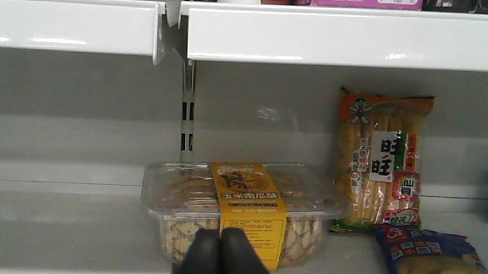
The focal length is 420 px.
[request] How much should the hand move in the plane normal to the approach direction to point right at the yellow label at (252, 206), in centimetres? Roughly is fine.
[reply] right: 4 centimetres and down: 14 centimetres
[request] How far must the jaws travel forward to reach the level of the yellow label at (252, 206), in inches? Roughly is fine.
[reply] 12 inches
